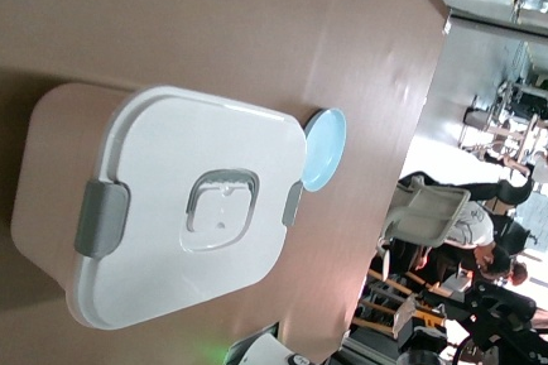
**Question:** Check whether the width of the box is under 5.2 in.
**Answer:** no

